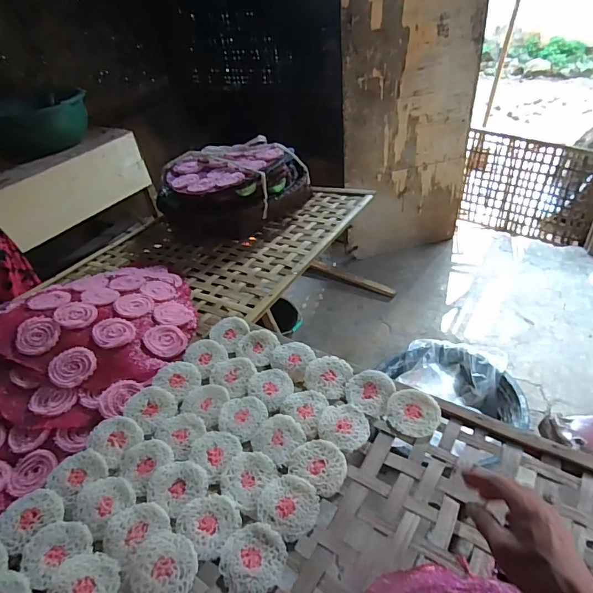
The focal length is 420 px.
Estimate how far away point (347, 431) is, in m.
0.634
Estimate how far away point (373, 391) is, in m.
0.670
